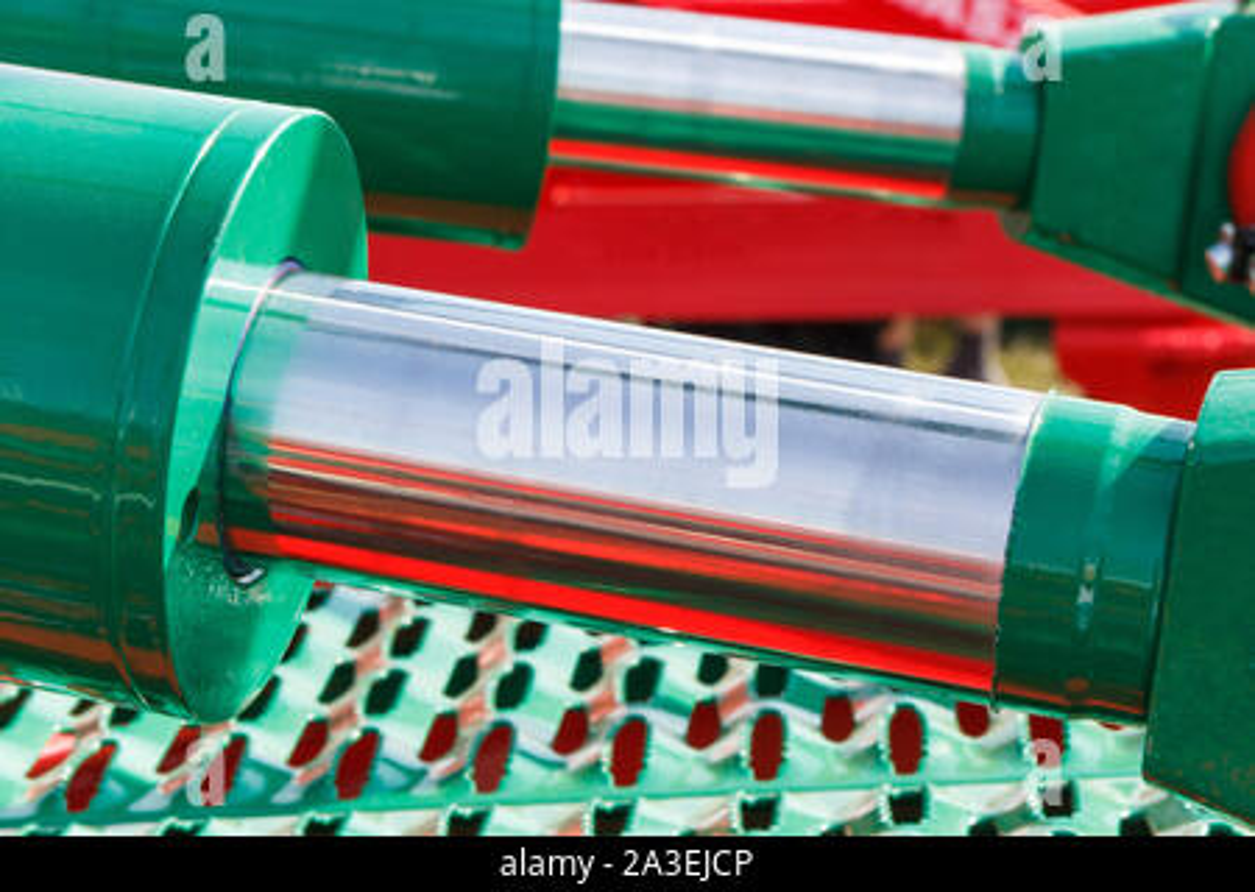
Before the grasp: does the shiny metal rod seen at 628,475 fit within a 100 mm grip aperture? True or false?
true
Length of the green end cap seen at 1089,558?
Somewhere around 61 mm.
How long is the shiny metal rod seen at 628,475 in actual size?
Somewhere around 157 mm.
